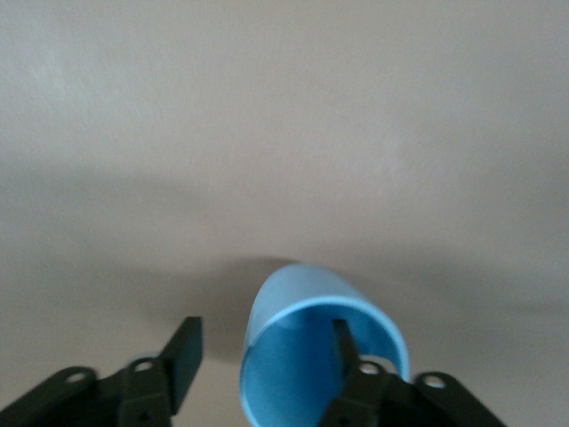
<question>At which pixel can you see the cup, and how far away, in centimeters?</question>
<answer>(302, 357), 21.7 centimetres</answer>
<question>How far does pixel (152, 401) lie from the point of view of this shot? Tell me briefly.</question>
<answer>Approximately 8.9 centimetres.</answer>
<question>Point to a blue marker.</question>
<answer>I can't spot any blue marker.</answer>
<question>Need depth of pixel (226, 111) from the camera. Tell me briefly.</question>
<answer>22.9 centimetres, roughly.</answer>
